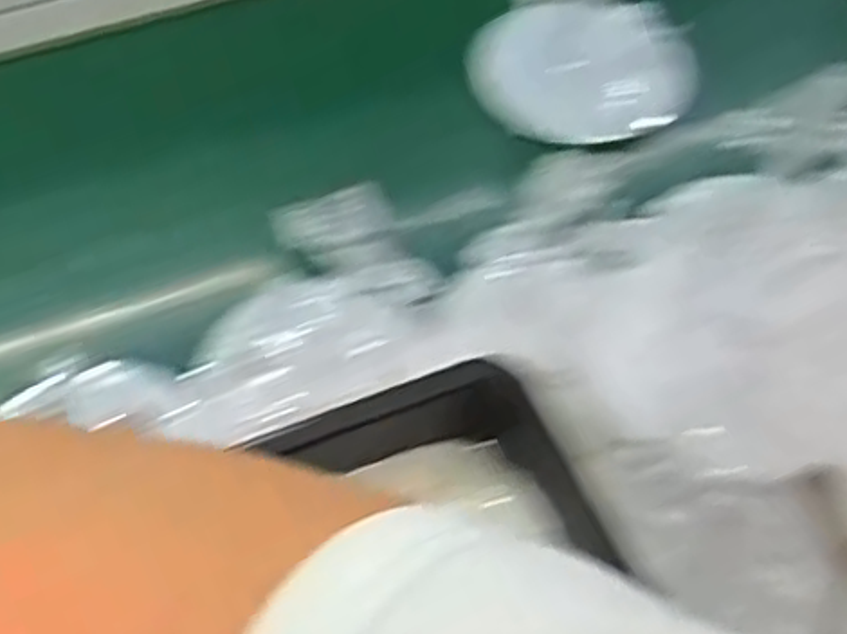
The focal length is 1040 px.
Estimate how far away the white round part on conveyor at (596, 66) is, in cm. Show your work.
Edge pixels: (467, 75), (698, 75)
Real span ~ 15.4 cm
Span in the image = 698 - 467 = 231 px
Depth = focal length * real span / span in the image = 1040 * 15.4 / 231 = 69.3 cm
